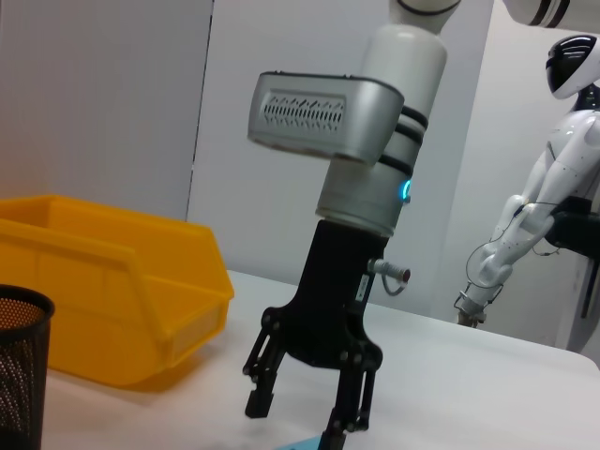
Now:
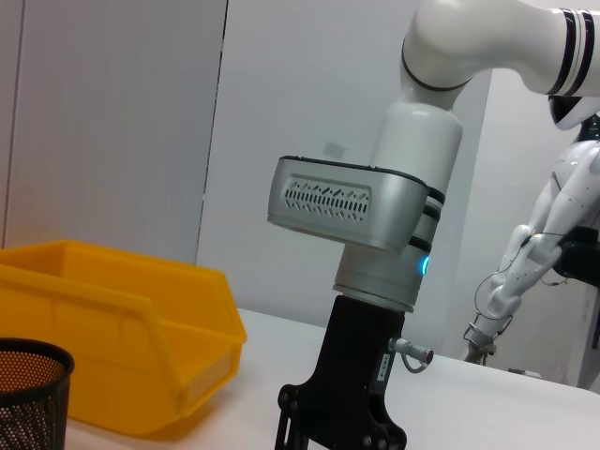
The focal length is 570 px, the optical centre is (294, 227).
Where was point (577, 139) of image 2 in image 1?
[574, 108]
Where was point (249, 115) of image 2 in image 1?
[240, 74]
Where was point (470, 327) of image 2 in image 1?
[460, 296]
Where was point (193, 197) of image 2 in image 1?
[183, 157]
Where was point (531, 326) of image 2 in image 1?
[521, 296]
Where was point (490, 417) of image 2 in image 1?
[475, 375]
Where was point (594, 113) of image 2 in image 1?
[592, 82]
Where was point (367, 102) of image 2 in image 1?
[361, 62]
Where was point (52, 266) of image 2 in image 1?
[37, 221]
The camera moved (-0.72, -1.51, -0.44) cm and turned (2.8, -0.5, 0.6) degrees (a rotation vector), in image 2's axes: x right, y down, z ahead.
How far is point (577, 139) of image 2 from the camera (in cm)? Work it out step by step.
Same point in image 1: (574, 108)
Lens distortion: small
With the camera's turn undone = (574, 108) rotated by (-2.8, 0.5, -0.6) degrees = (577, 133)
Disparity in y = 133 − 139 = -6 px, too small to triangulate
Estimated depth ≈ 189.1 cm
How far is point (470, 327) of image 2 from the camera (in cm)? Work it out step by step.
Same point in image 1: (460, 296)
Lens distortion: small
With the camera's turn undone = (460, 296) rotated by (-2.8, 0.5, -0.6) degrees = (467, 323)
Disparity in y = 323 − 327 = -4 px, too small to triangulate
Estimated depth ≈ 197.8 cm
